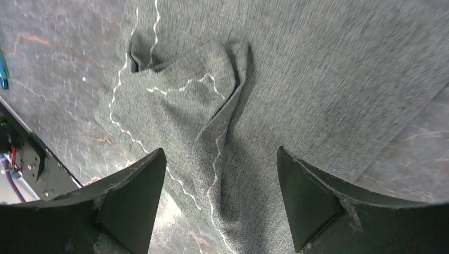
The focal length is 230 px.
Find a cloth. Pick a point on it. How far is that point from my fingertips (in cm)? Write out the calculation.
Where the fingertips would meet: at (220, 153), depth ≈ 15.0 cm
Cloth: at (253, 76), depth ≈ 18.8 cm
Forward = object depth - fingertip depth = 18.8 - 15.0 = 3.8 cm
Right of the fingertips ≈ 2.6 cm
Down from the fingertips ≈ -5.9 cm
Total distance = √(forward² + right² + down²) = √(3.8² + 2.6² + (-5.9)²) = 7.5 cm
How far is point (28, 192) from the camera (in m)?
0.44
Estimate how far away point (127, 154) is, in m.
0.28
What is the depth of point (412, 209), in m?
0.04
